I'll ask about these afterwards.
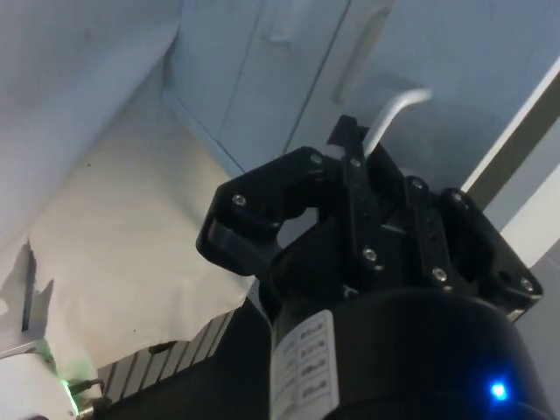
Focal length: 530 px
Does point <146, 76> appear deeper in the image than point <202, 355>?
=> No
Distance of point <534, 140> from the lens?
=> The depth is 282 millimetres.
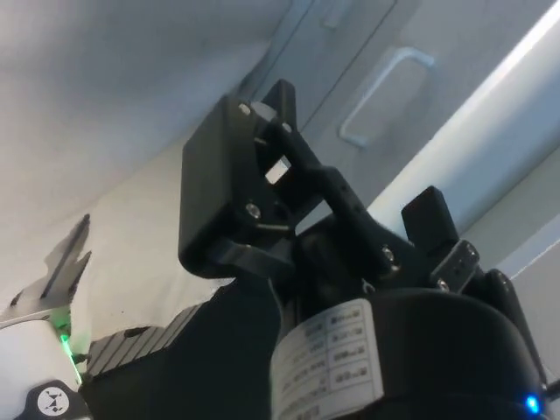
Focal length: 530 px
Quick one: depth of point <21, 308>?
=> Roughly 685 millimetres.
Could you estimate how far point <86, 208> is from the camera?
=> It's about 591 millimetres away.
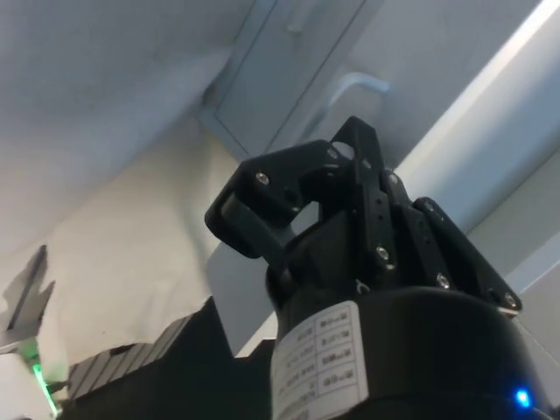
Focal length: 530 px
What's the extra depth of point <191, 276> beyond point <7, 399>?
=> Point <191, 276> sits 272 millimetres further back.
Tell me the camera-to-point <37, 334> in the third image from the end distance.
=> Looks like 692 millimetres.
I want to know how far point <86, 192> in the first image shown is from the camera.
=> 575 millimetres, roughly.
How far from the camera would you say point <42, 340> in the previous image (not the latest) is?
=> Approximately 697 millimetres.
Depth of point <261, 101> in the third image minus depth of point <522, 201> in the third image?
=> by 110 millimetres
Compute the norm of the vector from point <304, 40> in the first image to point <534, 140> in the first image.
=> Somewhere around 179 millimetres.
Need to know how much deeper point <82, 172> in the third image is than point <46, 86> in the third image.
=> 85 millimetres farther.
